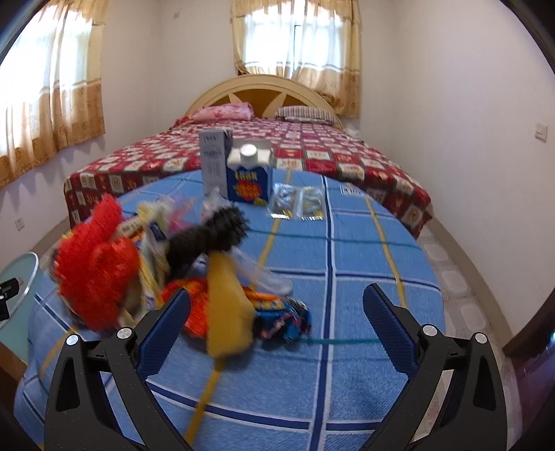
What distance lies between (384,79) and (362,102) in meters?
0.458

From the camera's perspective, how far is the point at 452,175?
1173 millimetres

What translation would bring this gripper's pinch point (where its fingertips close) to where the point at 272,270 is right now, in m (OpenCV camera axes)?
(-0.003, 0.011, 0.106)

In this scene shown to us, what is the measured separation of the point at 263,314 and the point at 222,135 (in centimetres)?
29.9

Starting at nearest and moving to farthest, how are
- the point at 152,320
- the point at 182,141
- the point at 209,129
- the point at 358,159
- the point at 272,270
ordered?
the point at 152,320 < the point at 272,270 < the point at 209,129 < the point at 358,159 < the point at 182,141

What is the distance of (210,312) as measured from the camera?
0.146 meters

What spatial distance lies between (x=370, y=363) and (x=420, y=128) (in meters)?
2.226

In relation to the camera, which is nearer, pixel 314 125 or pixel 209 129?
pixel 209 129

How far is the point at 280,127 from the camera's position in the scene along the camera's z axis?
1.499 meters

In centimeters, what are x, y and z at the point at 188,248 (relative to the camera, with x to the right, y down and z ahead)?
(-7.7, 1.9, 18.1)

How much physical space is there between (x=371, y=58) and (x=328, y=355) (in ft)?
9.633

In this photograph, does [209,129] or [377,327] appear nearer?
[377,327]

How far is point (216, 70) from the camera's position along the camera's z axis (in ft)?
6.680

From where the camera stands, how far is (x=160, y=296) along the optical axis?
159 millimetres

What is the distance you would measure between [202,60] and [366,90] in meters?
2.056

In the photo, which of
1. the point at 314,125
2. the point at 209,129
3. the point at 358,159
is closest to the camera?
the point at 209,129

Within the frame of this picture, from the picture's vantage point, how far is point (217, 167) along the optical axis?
0.374 m

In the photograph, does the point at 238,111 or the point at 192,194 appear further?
the point at 238,111

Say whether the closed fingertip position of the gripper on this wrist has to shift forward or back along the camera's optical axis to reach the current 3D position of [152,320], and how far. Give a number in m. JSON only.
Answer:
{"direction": "back", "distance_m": 0.056}

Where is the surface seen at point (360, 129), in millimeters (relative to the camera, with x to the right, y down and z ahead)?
(1061, -1202, 2285)

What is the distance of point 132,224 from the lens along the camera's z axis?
0.216m

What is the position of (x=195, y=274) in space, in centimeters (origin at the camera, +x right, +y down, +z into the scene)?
(-8.7, 5.3, 22.3)

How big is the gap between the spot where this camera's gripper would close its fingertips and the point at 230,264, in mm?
55

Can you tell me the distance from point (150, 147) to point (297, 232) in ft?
3.439

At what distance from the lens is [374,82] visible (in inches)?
76.77

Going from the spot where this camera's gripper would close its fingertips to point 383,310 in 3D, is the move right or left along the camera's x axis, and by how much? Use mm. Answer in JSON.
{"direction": "right", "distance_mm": 49}

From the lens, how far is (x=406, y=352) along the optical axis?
0.195 feet
